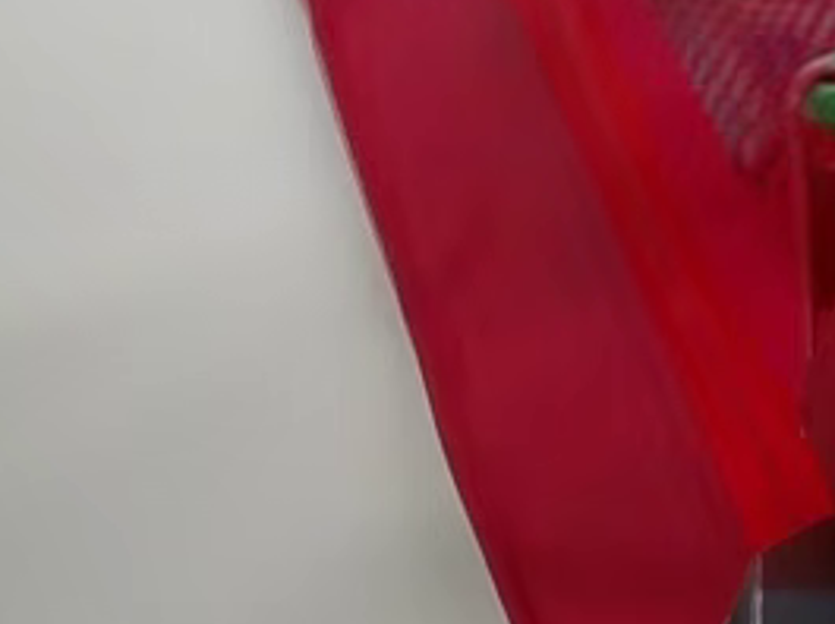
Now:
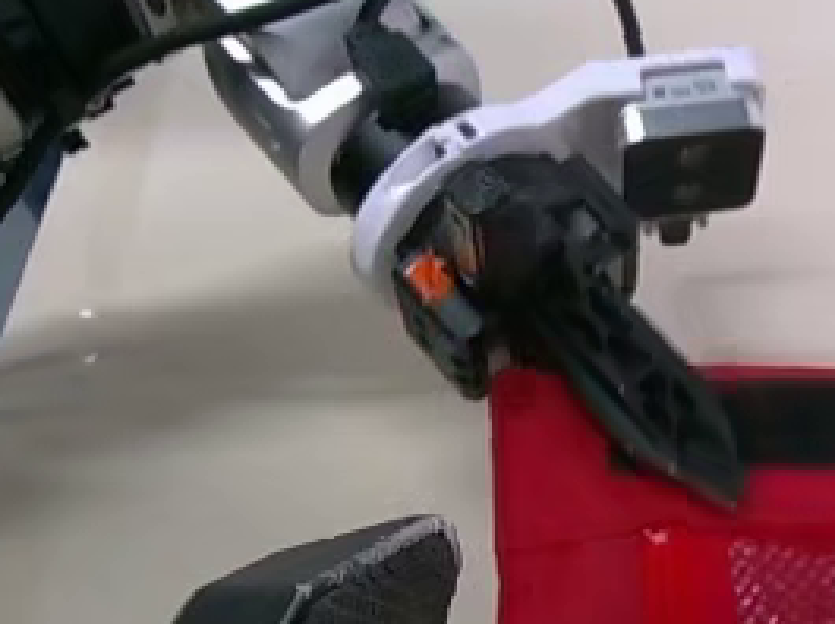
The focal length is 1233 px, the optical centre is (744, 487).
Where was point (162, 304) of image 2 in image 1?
out of view
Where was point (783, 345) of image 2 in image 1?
out of view
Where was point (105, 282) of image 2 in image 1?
out of view
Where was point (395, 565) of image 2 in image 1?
on the gripper
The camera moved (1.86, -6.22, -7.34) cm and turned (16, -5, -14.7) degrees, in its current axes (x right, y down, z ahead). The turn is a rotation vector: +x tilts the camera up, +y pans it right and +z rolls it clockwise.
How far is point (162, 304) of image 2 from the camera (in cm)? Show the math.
In image 1: out of view, so can't triangulate
Depth ≈ 39.9 cm
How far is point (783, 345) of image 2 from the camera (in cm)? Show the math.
In image 1: out of view, so can't triangulate
Depth ≈ 41.6 cm
